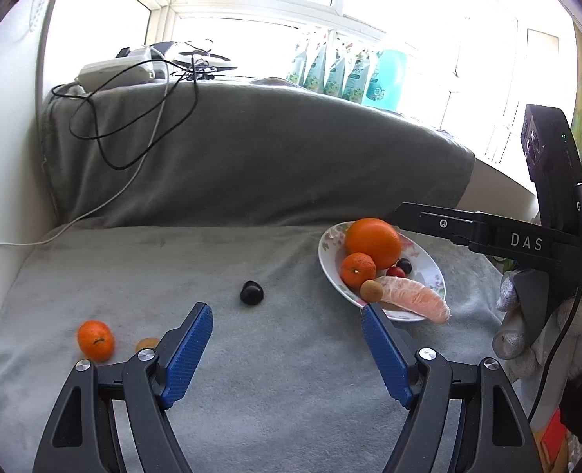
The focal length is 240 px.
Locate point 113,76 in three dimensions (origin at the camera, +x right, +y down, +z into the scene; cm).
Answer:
(-24.6, -22.6, 21.0)

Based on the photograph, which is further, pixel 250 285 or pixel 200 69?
pixel 200 69

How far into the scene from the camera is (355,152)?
13.82 inches

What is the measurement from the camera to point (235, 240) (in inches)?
12.27

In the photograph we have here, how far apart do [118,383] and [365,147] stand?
39.2 centimetres

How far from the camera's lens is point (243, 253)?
0.973 feet

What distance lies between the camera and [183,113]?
253 mm

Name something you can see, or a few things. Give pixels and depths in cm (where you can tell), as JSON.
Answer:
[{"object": "power strip", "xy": [115, 70], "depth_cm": 20.9}, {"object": "dark fruit", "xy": [405, 264], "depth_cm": 30.7}, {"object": "mandarin", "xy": [95, 340], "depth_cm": 13.4}, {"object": "floral plate", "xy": [432, 271], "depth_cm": 29.4}, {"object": "longan", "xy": [147, 344]}]

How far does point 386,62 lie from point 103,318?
856 millimetres

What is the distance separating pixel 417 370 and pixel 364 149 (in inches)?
13.64

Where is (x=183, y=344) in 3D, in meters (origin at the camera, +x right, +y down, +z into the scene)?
(-0.040, 0.040, 0.078)

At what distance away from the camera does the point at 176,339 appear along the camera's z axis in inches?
3.11

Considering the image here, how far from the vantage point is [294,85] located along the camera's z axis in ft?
1.09

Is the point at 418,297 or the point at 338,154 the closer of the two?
the point at 418,297

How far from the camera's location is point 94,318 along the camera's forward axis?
17.0 centimetres

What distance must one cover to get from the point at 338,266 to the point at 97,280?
0.29m

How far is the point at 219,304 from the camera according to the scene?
0.23m

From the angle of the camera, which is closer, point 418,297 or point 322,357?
point 322,357
